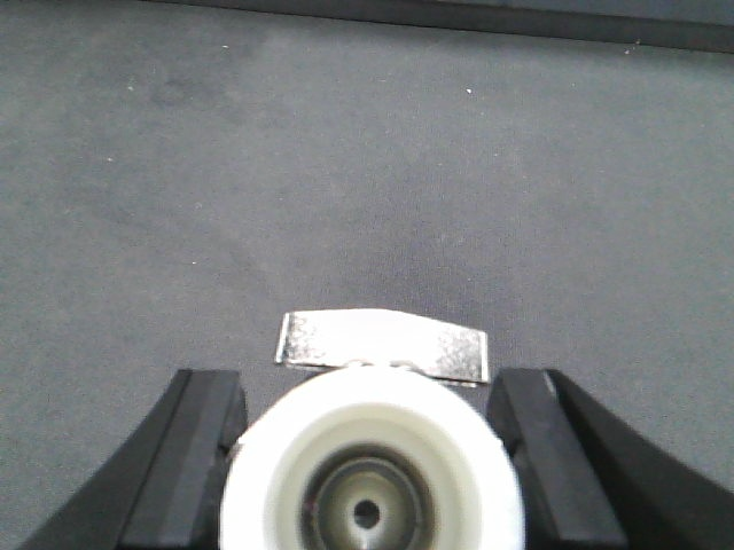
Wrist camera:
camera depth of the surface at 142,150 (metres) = 0.645
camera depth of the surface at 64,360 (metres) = 0.492
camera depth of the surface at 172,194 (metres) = 0.607
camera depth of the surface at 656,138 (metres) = 0.664
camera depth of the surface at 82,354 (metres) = 0.495
